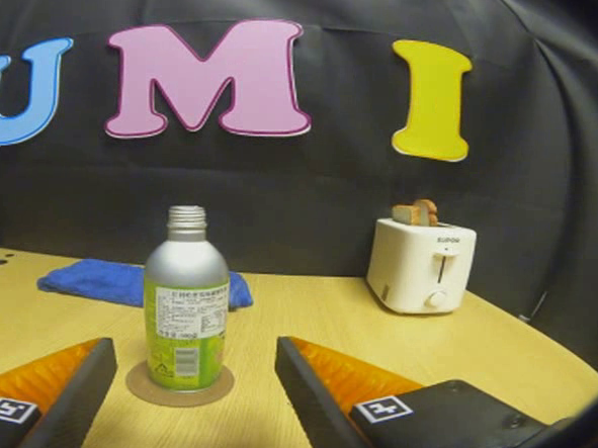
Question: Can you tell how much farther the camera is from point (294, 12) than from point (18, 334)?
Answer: Approximately 29.8 centimeters

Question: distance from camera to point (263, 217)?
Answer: Approximately 60.6 centimeters

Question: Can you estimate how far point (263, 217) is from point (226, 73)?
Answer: Approximately 31.2 centimeters

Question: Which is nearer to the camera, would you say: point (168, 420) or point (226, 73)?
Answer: Point (168, 420)

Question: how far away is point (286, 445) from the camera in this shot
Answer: Approximately 17.9 centimeters

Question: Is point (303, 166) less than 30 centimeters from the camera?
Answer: No

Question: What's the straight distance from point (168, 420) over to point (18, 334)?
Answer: Approximately 22.1 centimeters

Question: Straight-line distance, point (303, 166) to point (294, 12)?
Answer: Approximately 35.9 centimeters

